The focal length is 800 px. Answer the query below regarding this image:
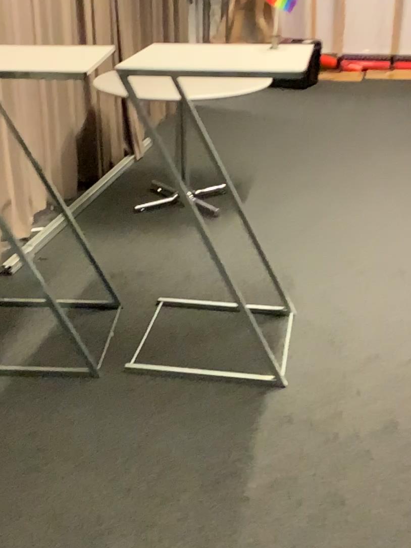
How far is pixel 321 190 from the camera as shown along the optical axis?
16.0ft

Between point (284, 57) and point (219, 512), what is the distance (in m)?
1.35

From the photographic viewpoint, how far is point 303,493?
7.58 ft

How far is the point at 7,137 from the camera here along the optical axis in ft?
12.6

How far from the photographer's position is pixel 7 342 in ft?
10.2

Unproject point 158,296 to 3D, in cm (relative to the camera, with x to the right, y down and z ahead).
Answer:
(-20, 10, 350)

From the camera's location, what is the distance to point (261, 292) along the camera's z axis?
357cm

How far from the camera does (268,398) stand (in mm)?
2781

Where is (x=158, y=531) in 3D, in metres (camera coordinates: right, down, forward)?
(-0.12, 0.69, 2.16)

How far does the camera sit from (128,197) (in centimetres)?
471

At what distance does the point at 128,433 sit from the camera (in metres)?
2.59

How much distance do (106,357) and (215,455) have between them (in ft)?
2.37

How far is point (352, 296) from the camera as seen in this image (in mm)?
3513

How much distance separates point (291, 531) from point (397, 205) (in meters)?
2.83

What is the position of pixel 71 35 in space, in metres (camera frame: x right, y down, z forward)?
(-0.77, -1.37, 4.55)
